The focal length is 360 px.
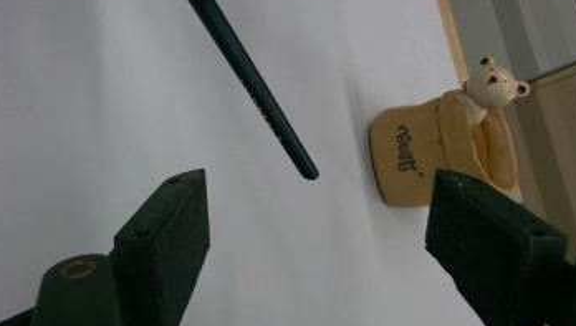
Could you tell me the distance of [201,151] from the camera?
18.6cm

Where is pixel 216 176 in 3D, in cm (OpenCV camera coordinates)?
(-3.8, 0.7, 18.8)

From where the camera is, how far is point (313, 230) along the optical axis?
21.9cm

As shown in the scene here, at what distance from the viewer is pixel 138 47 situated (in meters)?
0.181

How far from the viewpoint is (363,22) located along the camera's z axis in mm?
327

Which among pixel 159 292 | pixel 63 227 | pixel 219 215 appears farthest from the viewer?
pixel 219 215

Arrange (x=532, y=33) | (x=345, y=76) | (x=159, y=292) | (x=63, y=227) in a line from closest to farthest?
(x=159, y=292)
(x=63, y=227)
(x=345, y=76)
(x=532, y=33)

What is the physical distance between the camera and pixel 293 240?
0.208 meters

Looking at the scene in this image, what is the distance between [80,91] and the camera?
0.157m

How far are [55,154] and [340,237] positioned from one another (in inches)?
6.43

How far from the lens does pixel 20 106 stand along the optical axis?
0.464 feet

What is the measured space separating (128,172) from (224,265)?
63 millimetres

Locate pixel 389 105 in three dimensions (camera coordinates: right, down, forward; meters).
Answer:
(0.089, -0.051, 0.316)

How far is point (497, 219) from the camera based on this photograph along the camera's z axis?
72mm

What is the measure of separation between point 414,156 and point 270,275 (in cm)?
12.5

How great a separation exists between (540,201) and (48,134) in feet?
4.995

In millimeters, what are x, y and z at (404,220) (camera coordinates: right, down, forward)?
(92, 46, 283)

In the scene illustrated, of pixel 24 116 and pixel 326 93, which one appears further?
pixel 326 93

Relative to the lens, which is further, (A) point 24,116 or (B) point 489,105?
(B) point 489,105

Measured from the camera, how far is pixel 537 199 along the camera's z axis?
4.228ft

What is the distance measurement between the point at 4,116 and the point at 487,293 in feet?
0.556

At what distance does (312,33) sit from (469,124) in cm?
13.1

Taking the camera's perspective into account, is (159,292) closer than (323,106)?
Yes
